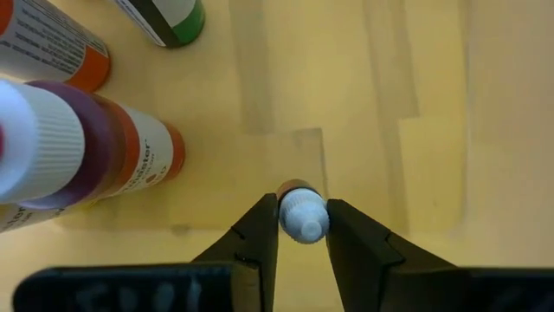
> Take the white cap at (41, 129) as the reference point: in the frame, is the small bottle at (50, 50) up or down from it? Answer in JSON.
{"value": "up"}
> From the camera's perspective, does the small bottle at (50, 50) sit right or left of the hand? Answer in JSON.
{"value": "left"}
> Is the hand placed to the left of the white cap at (41, 129)? Answer in JSON.
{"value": false}
> Which way, closer to the camera or farther from it, must the small bottle at (50, 50) be carried to arrive at the white cap at (41, 129)? Answer in JSON.
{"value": "closer"}
